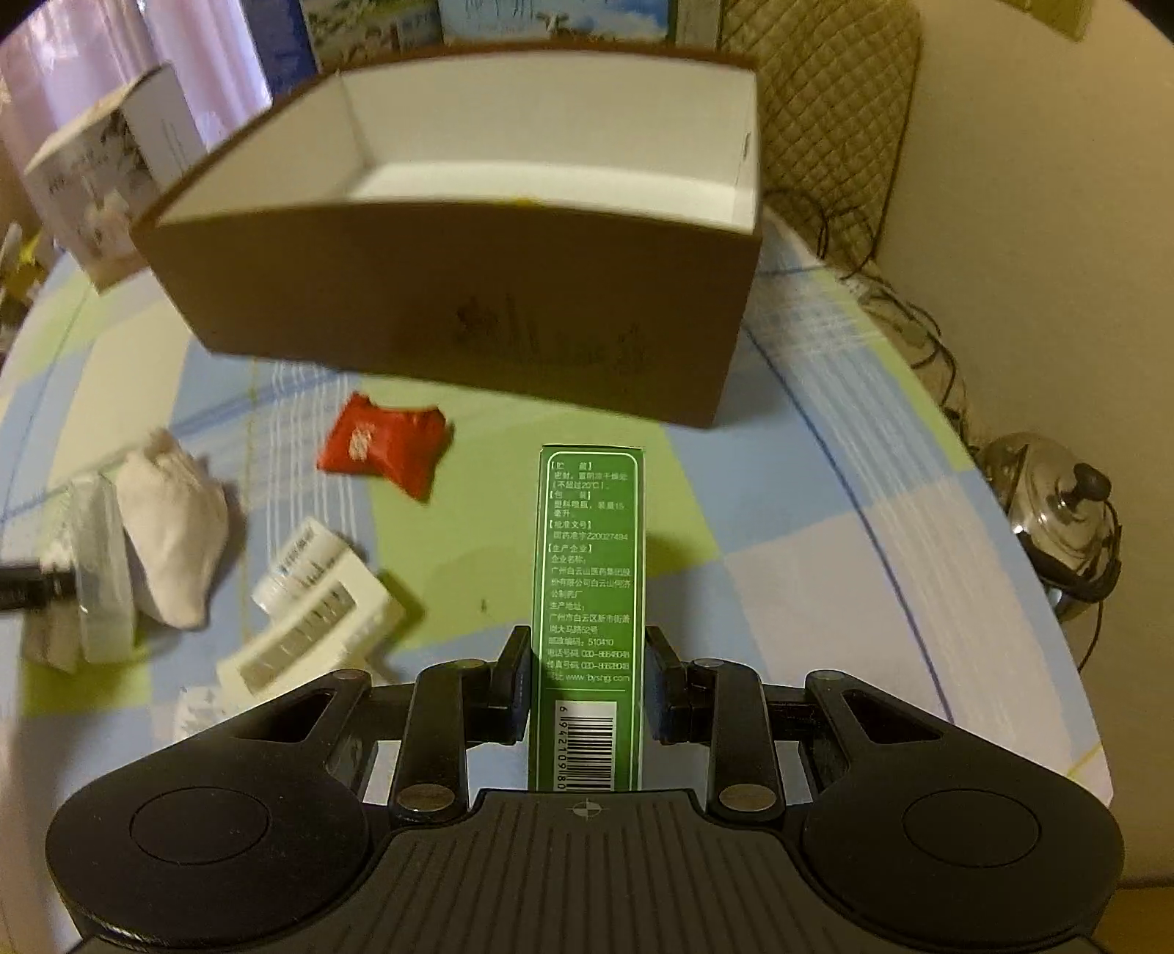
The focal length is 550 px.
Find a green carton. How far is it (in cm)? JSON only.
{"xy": [591, 588], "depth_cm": 12.3}
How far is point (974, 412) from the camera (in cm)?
66.3
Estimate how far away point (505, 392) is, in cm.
27.8
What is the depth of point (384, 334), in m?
0.25
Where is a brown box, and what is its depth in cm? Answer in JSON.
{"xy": [470, 307], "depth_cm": 22.4}
